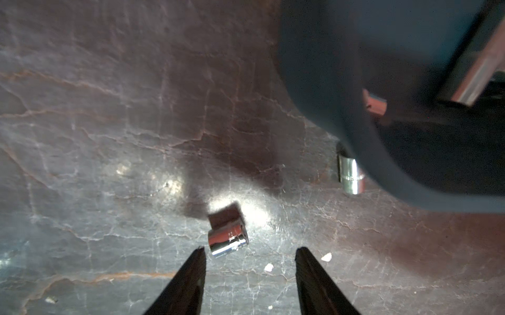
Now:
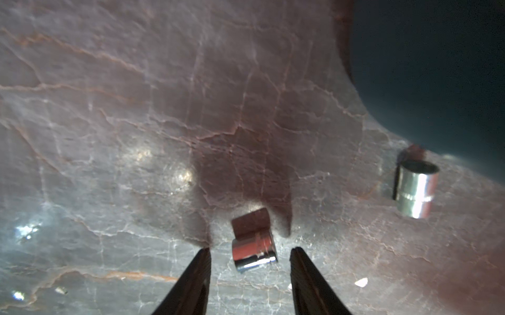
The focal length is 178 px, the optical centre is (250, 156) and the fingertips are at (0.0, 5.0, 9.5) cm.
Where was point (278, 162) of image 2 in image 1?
[240, 160]
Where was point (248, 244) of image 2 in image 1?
[222, 234]
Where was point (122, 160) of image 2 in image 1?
[105, 170]
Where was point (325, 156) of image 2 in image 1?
[279, 151]
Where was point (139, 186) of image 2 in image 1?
[122, 192]
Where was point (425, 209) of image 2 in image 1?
[360, 185]
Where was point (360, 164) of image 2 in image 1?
[308, 155]
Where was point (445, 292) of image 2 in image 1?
[397, 257]
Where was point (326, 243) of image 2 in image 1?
[291, 225]
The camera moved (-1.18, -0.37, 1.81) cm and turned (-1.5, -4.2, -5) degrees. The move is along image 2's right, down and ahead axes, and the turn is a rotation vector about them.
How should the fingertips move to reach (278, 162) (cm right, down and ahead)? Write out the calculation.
In image 1: (240, 160)
Lens distortion: small
With the camera's turn undone = (240, 160) rotated by (1.5, 4.2, 5) degrees = (253, 155)
Disparity in x = 253 - 278 = -25 px
Pixels from centre = 253 - 250 = 3 px
Depth = (focal length * move right - pixels from centre * move ahead) / disparity = (178 * (-1.18) - 3 * 1.81) / (-25) = (-210.04 - 5.43) / (-25) = -215.47 / (-25) = 8.6 cm
Right of the camera = (x - centre x) * depth / focal length = (278 - 250) * 8.6 / 178 = 1.4 cm
Down from the camera = (y - centre y) * depth / focal length = (162 - 156) * 8.6 / 178 = 0.3 cm
From the fingertips = (right, down, depth) - fingertips = (1.4, 0.3, 8.6) - (0.0, 5.0, 9.5) = (1.4, -4.7, -0.9) cm
Between the fingers? no
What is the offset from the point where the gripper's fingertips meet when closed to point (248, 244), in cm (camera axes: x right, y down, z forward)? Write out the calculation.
In image 1: (222, 234)
Lens distortion: small
With the camera's turn undone = (222, 234) rotated by (1.5, 4.2, 5) degrees = (229, 226)
Disparity in x = 229 - 248 = -19 px
Pixels from centre = 229 - 250 = -21 px
Depth = (focal length * move right - pixels from centre * move ahead) / disparity = (178 * (-1.18) - (-21) * 1.81) / (-19) = (-210.04 - (-38.01)) / (-19) = -172.03 / (-19) = 9.1 cm
Right of the camera: about -0.1 cm
Down from the camera: about 4.2 cm
From the fingertips = (right, down, depth) - fingertips = (-0.1, 4.2, 9.1) - (0.0, 5.0, 9.5) = (-0.1, -0.8, -0.4) cm
Between the fingers? yes
